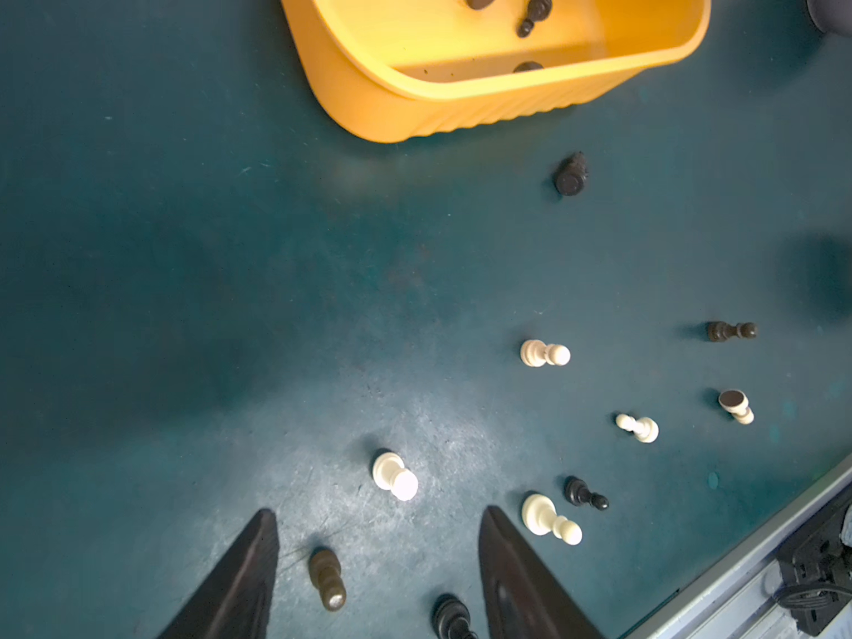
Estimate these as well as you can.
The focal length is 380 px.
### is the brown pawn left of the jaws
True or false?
True.

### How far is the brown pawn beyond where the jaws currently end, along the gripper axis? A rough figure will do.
4cm.

